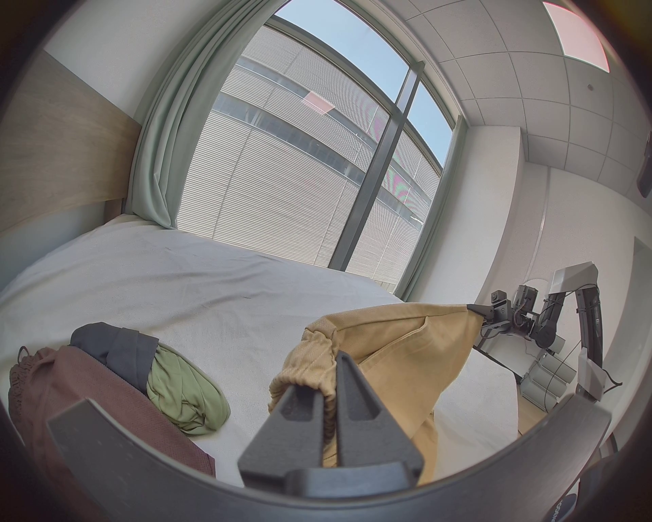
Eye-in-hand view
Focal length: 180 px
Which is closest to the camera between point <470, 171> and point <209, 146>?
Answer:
point <209, 146>
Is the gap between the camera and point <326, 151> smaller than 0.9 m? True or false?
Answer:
false
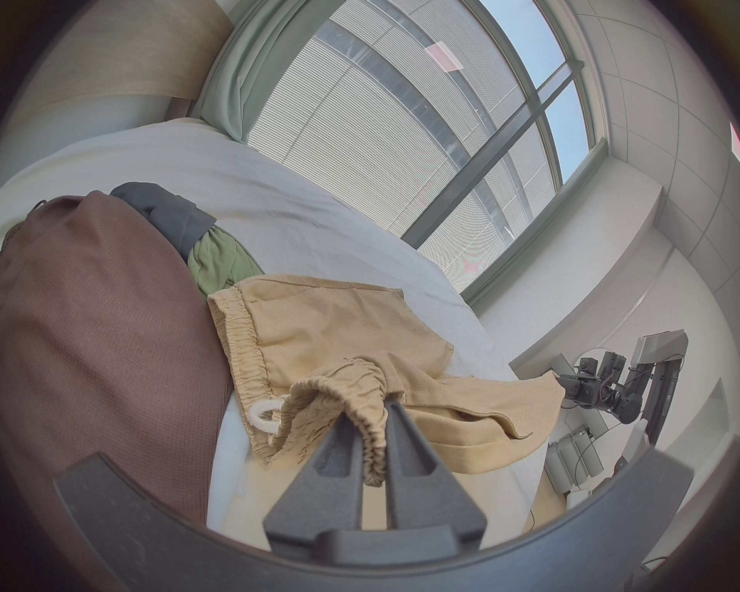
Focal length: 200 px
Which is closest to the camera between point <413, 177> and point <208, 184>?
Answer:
point <208, 184>
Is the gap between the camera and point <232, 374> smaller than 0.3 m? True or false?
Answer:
true
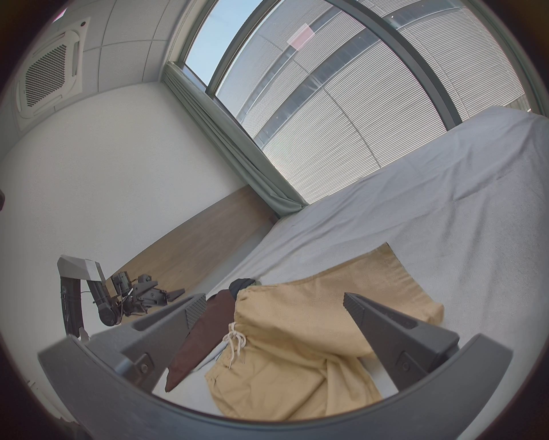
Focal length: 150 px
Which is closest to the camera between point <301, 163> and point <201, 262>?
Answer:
point <201, 262>
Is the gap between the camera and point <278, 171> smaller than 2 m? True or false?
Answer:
true
